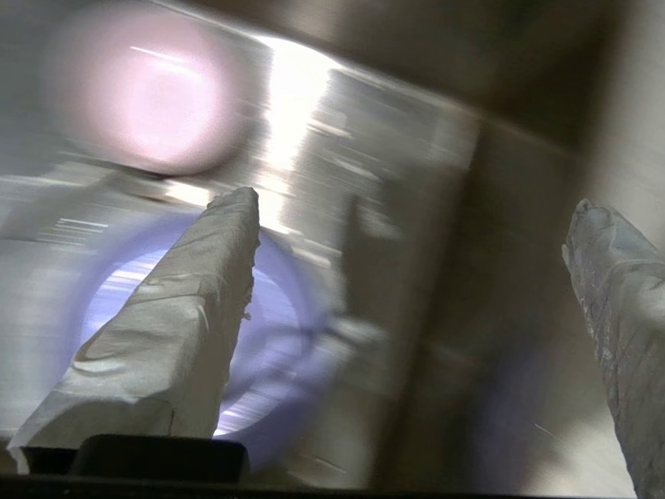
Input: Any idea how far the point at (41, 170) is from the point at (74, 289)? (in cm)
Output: 10.5 cm
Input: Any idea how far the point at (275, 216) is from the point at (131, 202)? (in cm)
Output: 12.2 cm
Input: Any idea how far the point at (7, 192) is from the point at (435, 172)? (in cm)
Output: 36.1 cm
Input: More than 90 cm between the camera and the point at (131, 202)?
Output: nope
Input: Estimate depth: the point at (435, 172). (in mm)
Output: 433 mm
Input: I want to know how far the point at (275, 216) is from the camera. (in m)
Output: 0.425 m
